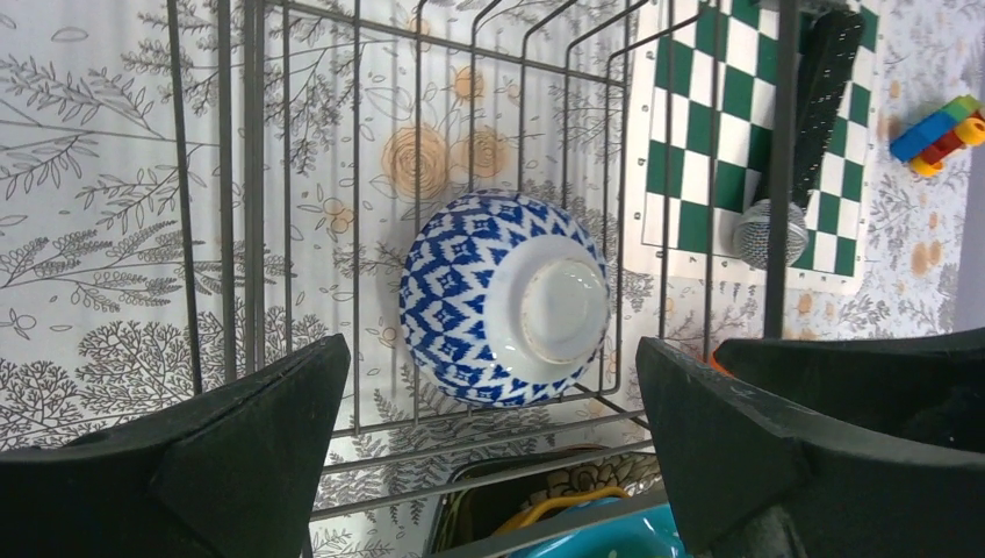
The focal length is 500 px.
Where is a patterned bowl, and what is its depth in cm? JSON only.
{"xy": [504, 285], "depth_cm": 21.7}
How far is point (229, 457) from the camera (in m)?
0.085
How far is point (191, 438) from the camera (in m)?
0.075
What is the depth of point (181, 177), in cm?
21.7
